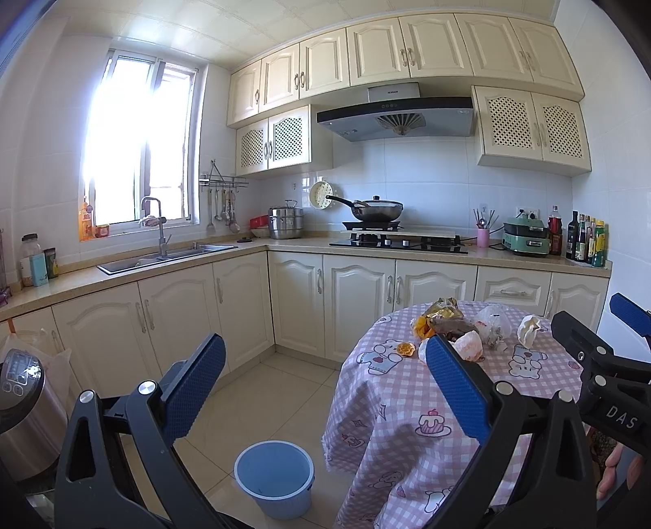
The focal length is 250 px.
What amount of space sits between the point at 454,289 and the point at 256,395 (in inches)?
46.87

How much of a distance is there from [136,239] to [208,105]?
46.95 inches

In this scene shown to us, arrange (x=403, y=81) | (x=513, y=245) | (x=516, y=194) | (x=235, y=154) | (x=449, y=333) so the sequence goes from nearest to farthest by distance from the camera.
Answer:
(x=449, y=333)
(x=513, y=245)
(x=403, y=81)
(x=516, y=194)
(x=235, y=154)

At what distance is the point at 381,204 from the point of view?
142.3 cm

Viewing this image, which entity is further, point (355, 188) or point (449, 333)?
point (355, 188)

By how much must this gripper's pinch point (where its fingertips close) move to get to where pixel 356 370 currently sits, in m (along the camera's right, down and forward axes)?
(0.059, 0.166, 0.320)

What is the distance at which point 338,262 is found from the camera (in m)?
1.35

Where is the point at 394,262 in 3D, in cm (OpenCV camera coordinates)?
(33.7, -1.3, 120.1)

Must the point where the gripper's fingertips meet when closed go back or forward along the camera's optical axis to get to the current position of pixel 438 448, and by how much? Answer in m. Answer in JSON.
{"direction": "forward", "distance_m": 0.114}

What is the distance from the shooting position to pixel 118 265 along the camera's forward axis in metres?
1.01

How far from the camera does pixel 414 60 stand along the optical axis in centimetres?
102.2

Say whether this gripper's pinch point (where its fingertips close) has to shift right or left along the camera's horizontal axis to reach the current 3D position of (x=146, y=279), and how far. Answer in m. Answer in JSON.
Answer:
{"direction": "left", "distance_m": 0.759}

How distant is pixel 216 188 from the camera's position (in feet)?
5.91

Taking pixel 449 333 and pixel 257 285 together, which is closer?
pixel 449 333

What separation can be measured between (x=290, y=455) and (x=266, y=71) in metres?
2.33

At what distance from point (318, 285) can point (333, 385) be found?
606mm

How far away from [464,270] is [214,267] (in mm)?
1230

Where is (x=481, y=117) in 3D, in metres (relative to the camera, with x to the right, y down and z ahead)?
(0.876, -0.823, 1.029)

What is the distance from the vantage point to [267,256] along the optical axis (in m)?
1.59

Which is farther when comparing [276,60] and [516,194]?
[276,60]

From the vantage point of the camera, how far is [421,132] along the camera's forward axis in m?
1.43

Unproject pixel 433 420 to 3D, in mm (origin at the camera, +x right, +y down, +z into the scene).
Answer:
(146, 212, 272)

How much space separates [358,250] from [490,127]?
1.05 m

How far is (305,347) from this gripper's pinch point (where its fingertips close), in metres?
1.55

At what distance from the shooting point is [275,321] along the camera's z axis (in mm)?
1672

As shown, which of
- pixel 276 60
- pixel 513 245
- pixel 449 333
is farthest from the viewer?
pixel 276 60

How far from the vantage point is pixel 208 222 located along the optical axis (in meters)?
1.78
